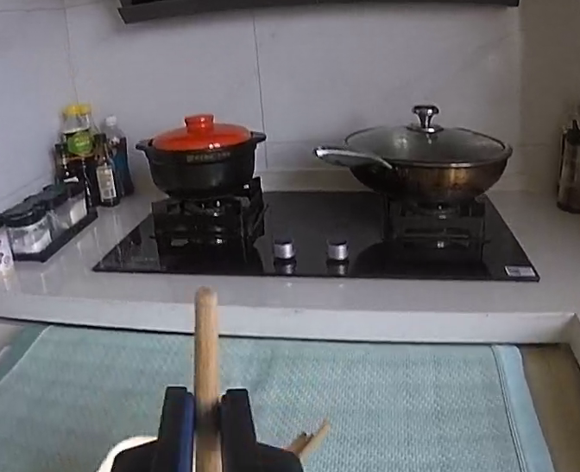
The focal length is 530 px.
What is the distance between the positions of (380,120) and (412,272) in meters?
0.51

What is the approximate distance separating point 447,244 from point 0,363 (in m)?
0.79

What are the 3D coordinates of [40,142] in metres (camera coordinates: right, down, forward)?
(-0.576, -0.226, 1.130)

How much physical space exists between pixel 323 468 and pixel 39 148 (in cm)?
96.3

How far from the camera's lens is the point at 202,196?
3.293ft

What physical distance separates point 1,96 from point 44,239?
1.075 feet

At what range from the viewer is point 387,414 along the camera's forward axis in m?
0.62

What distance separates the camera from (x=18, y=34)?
3.333 feet

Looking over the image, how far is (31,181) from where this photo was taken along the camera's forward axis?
1094 mm

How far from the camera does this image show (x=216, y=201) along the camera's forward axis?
40.16 inches

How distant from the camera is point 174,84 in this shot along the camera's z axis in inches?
49.29

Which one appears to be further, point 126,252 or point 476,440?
point 126,252

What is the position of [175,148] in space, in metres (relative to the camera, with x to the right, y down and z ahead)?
(-0.207, -0.162, 0.950)

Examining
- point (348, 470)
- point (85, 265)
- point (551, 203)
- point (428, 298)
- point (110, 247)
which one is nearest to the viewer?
point (348, 470)

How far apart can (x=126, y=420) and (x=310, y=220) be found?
58.2 centimetres

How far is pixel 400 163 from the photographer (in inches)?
33.15

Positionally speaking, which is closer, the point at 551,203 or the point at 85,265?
the point at 85,265

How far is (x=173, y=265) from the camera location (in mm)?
894

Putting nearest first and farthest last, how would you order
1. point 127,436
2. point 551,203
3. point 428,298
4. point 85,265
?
point 127,436 → point 428,298 → point 85,265 → point 551,203

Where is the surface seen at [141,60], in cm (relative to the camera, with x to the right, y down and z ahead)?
(-35.7, -44.3, 123.8)

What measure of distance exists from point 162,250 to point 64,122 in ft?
1.71

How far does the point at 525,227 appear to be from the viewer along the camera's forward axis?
1003mm

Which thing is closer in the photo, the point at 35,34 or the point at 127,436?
the point at 127,436
